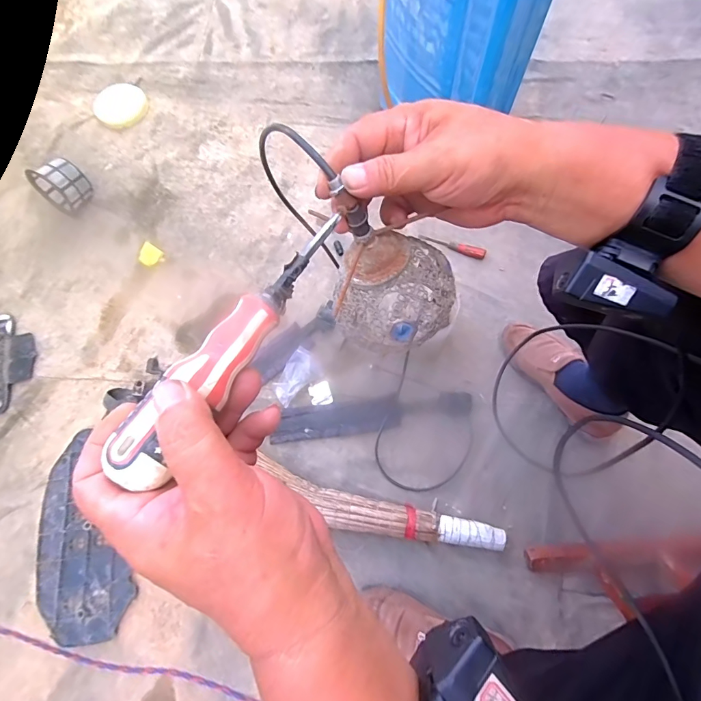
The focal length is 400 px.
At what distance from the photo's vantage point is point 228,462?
16.7cm

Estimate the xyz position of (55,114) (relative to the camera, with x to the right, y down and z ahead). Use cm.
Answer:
(-76.8, -61.3, 102.7)

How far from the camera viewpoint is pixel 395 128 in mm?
253

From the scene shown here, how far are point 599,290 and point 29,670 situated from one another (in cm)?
94.6

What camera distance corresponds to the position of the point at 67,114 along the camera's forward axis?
1024mm

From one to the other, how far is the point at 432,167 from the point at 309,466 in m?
0.596

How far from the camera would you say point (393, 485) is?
2.321 ft

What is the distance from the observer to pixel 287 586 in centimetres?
16.4

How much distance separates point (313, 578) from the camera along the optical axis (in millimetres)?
174

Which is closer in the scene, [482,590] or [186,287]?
[482,590]

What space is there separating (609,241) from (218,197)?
0.870 meters

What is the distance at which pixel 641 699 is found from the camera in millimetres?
282

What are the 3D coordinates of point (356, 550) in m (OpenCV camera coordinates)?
(0.011, 0.341, 0.674)

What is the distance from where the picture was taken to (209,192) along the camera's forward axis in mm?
932

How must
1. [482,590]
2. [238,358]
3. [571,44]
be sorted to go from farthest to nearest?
1. [571,44]
2. [482,590]
3. [238,358]

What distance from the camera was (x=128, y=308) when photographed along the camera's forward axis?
2.763 feet

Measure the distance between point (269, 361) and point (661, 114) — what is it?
106.5 centimetres

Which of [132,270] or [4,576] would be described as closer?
[4,576]

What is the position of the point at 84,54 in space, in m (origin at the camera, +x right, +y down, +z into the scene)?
(-0.737, -0.820, 1.095)

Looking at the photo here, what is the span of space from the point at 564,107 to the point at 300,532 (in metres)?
1.167

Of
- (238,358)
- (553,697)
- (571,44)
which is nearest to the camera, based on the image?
(238,358)

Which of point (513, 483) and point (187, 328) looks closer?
point (513, 483)

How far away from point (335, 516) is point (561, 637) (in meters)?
0.392
